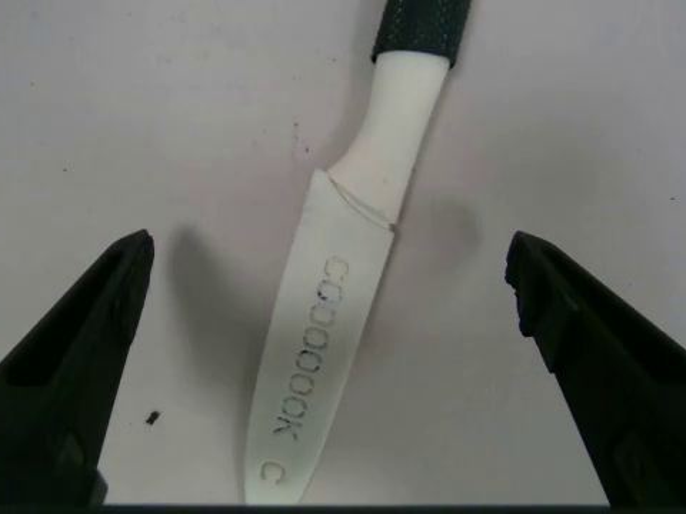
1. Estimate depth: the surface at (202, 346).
13.7 centimetres
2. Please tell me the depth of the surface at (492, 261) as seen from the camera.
14.1 centimetres
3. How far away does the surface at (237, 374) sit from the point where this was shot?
13.9 centimetres
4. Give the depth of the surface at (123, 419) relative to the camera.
13.7 centimetres
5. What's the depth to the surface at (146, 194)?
12.9 centimetres
